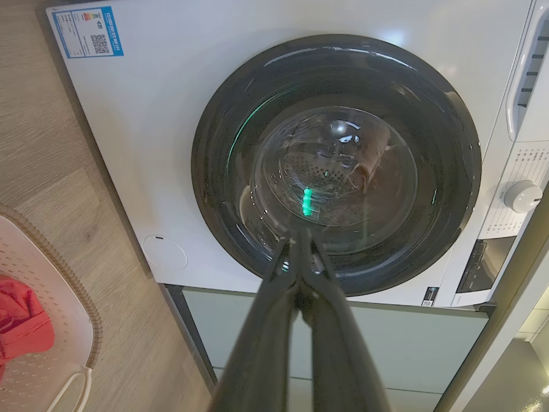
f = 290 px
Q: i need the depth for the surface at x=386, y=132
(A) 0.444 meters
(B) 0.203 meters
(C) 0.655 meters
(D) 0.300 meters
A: (A)
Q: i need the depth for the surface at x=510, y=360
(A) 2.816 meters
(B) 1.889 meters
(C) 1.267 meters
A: (C)
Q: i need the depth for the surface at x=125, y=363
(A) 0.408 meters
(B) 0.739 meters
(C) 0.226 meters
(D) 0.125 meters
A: (B)
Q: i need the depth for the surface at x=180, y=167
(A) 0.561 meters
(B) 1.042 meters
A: (A)
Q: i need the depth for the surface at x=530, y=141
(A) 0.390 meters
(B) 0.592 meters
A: (A)
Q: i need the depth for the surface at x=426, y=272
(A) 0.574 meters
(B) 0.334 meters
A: (A)
